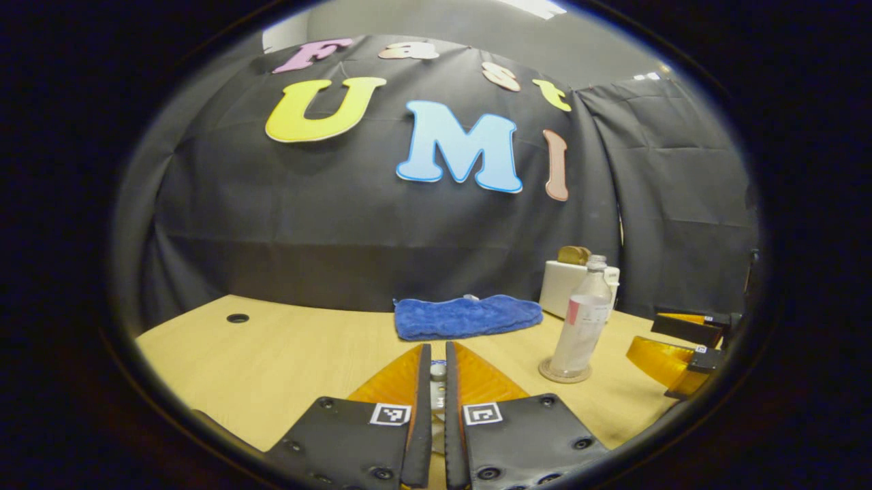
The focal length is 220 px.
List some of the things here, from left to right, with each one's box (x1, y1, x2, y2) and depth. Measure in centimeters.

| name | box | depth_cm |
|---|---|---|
| yellow letter U | [266, 77, 386, 142] | 40.2 |
| blue towel | [395, 295, 543, 340] | 48.5 |
| blue letter M | [396, 101, 522, 193] | 56.7 |
| clear plastic bottle | [539, 255, 612, 383] | 22.3 |
| brown letter I | [543, 129, 569, 201] | 66.7 |

